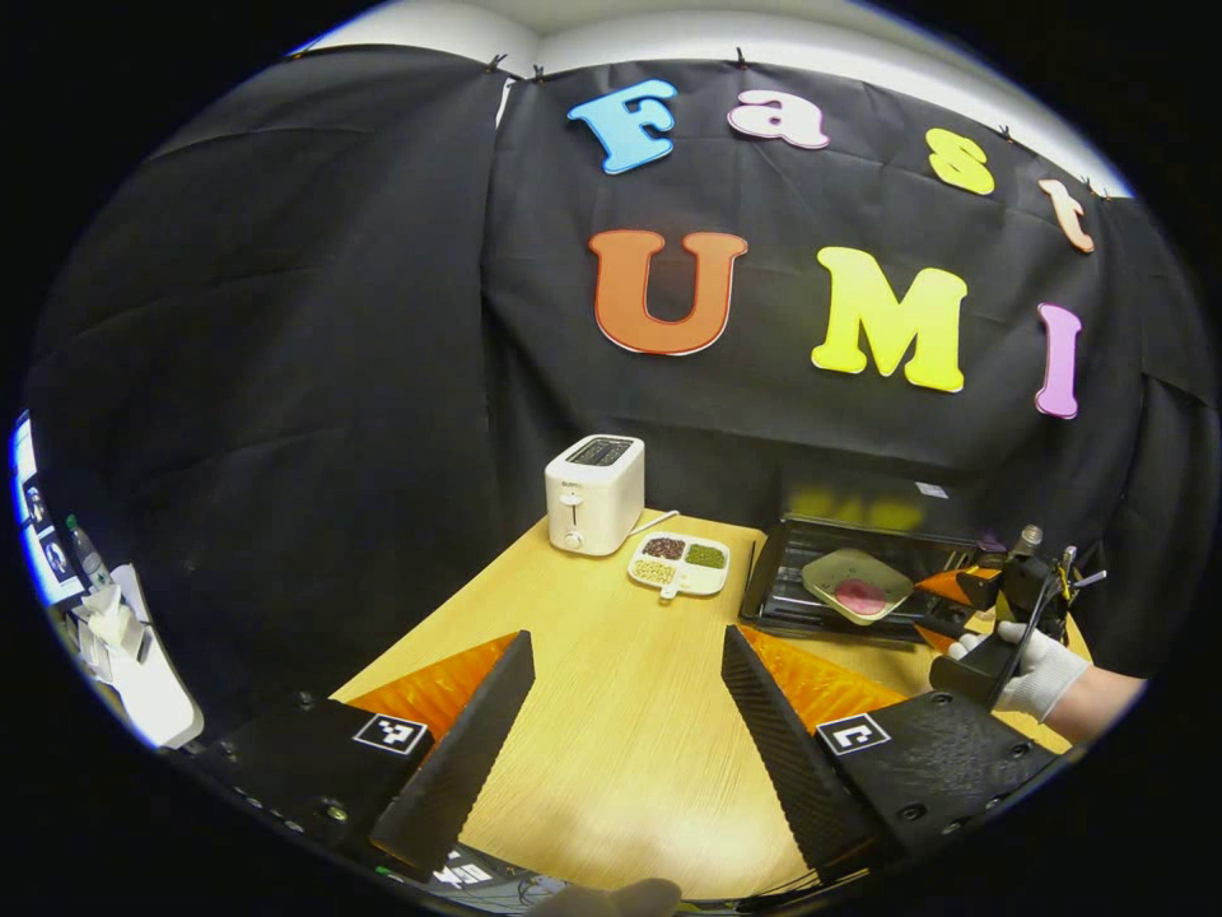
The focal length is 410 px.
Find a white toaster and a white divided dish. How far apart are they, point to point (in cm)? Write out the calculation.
White toaster: pixel (596, 473), depth ≈ 57.8 cm
White divided dish: pixel (658, 564), depth ≈ 58.5 cm
Difference in the image plane ≈ 17.9 cm
Depth difference = 58.5 - 57.8 = 0.7 cm
Distance = √(difference in the image plane² + depth difference²) = √(17.9² + 0.7²) = 17.9 cm
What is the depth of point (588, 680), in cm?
39.1
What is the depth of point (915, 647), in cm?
41.0
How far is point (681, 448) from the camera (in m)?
0.810
